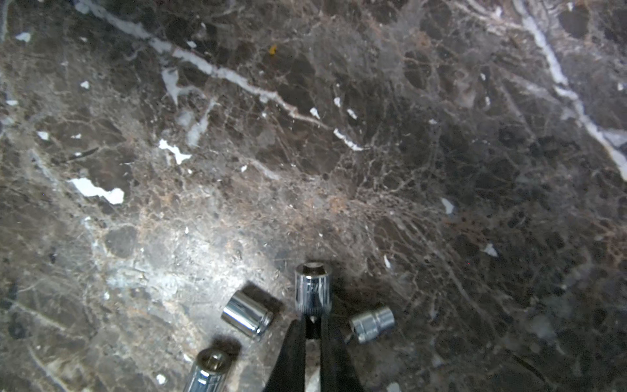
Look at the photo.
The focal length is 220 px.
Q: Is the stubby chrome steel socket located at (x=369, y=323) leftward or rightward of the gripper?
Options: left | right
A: right
